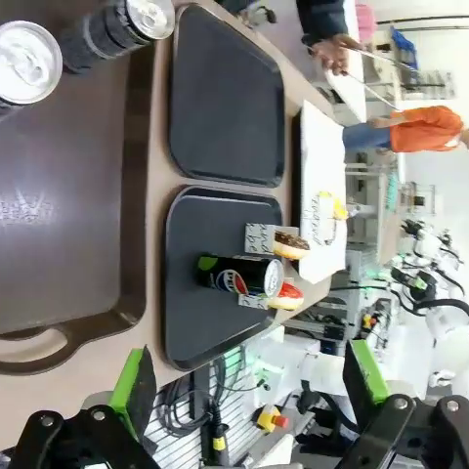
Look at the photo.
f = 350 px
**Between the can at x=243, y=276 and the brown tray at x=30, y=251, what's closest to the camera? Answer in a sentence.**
Comparing the can at x=243, y=276 with the brown tray at x=30, y=251, the nearer to the camera is the brown tray.

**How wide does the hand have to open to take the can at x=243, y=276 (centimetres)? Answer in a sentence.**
The can at x=243, y=276 measures 5.0 centimetres across.

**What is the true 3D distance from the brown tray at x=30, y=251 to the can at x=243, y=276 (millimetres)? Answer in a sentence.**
The Euclidean distance from the brown tray at x=30, y=251 to the can at x=243, y=276 measures 263 millimetres.

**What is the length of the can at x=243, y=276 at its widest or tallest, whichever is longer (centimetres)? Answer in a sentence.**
Measured along its longest side, the can at x=243, y=276 is about 11.9 centimetres.

